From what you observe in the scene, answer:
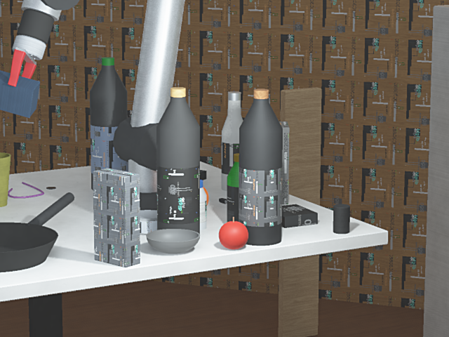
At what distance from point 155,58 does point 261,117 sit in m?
0.411

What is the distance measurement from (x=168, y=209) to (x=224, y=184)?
50.3cm

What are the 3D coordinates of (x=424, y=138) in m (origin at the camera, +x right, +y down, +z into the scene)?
(0.738, -0.110, 5.364)

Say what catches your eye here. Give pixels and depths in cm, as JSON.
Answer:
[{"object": "bottle", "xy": [178, 166], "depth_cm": 291.3}]

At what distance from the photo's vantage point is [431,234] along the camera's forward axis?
4.957 meters

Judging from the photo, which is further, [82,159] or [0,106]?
[82,159]

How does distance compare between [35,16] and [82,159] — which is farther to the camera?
[82,159]

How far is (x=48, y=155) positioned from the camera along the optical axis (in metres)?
5.920

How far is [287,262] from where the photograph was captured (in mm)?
5063

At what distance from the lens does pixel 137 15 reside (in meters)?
5.665

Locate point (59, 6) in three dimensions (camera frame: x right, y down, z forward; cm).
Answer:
(-34.6, -33.9, 304.2)

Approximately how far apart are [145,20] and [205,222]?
490 mm

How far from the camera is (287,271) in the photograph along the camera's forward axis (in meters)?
5.069

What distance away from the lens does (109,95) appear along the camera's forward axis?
11.026ft

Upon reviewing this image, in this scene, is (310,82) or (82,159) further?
(82,159)

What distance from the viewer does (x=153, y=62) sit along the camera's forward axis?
3203 millimetres

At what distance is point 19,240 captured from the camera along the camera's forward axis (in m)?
2.912

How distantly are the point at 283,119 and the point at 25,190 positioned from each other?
169.2cm
